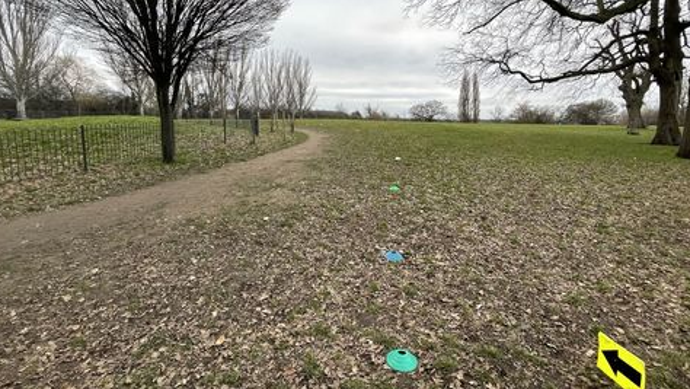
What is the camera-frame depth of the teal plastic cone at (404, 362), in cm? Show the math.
Opposite edges: (385, 360), (418, 360)
Physical size across the view ≈ 24.6 cm
Size in pixels = 418 - 385 = 33 px
Focal length ≈ 320 px
Distance = focal length · physical size / size in pixels = 320 · 24.6 / 33 = 238.5 cm
